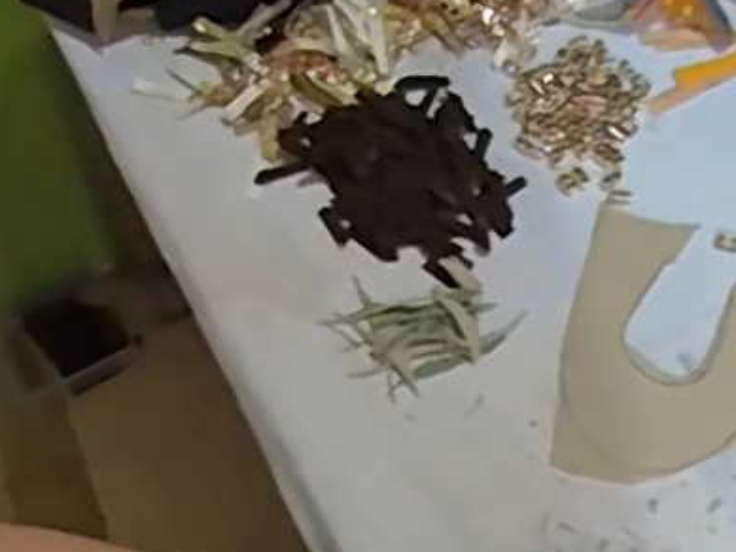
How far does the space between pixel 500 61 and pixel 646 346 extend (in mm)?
266

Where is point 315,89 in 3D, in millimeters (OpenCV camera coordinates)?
(-39, -141, 844)

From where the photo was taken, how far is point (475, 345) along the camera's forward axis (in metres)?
0.746

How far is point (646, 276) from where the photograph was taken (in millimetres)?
769

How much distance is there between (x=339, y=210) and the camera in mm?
796

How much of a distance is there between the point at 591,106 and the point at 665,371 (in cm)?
22.1

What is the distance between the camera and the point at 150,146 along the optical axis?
83.6 cm

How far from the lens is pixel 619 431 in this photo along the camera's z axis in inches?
28.07

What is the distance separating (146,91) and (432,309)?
284 mm

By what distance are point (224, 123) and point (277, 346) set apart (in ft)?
0.607

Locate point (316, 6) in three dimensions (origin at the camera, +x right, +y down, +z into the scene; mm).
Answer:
(-39, -213, 878)

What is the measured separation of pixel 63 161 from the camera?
58.38 inches

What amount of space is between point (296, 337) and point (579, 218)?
0.220 meters

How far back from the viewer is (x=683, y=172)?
0.813m

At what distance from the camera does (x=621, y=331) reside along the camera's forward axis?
2.450 ft

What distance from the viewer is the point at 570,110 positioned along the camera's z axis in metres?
0.837

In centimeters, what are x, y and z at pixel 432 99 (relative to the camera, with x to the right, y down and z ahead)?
(5.0, -13.7, 85.5)
